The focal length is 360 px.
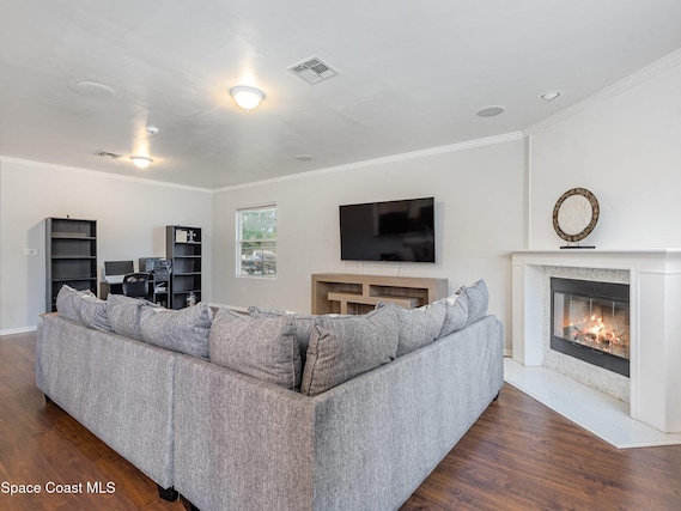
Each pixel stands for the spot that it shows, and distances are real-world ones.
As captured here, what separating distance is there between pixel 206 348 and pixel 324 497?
0.87 metres

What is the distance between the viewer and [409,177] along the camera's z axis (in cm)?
505

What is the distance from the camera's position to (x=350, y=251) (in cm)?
550

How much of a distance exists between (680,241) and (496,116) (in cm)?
188

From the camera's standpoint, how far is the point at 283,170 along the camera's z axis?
602cm

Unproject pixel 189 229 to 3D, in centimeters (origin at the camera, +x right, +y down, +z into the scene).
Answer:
(-300, -52, 711)

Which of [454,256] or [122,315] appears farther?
[454,256]

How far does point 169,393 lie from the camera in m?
1.69

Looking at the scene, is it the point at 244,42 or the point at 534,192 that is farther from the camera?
the point at 534,192

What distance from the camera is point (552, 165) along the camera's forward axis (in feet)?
12.2

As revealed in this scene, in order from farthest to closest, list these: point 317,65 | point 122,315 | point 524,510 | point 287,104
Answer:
point 287,104 > point 317,65 > point 122,315 > point 524,510

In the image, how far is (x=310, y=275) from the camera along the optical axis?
20.4ft

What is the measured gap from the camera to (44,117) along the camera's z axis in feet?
11.8

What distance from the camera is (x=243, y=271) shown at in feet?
24.3

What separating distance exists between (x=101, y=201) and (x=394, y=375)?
253 inches

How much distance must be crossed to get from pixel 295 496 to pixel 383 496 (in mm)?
480

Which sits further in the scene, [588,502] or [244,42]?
[244,42]

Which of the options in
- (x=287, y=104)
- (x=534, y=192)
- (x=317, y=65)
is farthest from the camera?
(x=534, y=192)

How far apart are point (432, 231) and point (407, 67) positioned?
237 cm

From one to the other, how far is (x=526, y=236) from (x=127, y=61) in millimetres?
4091

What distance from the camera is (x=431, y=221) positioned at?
4683 mm

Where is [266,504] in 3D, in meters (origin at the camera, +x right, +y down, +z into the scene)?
(-0.27, 0.90, 1.29)

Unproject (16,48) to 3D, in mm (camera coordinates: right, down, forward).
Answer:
(-2175, -1388, 2383)
